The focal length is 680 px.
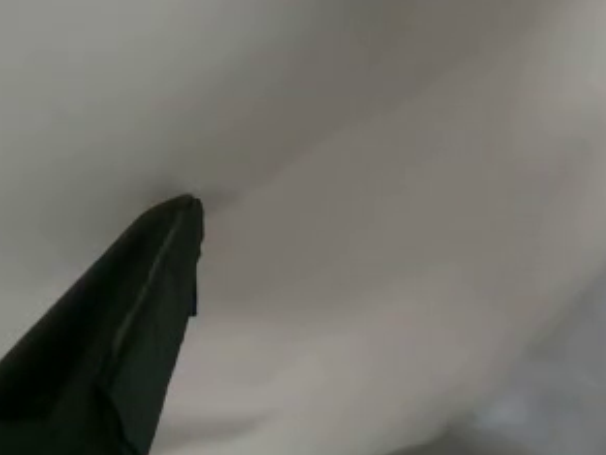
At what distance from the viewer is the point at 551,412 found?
67.1 cm

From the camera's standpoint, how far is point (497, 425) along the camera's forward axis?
27.30 inches

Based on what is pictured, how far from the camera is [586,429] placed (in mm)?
652

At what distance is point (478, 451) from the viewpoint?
697 millimetres
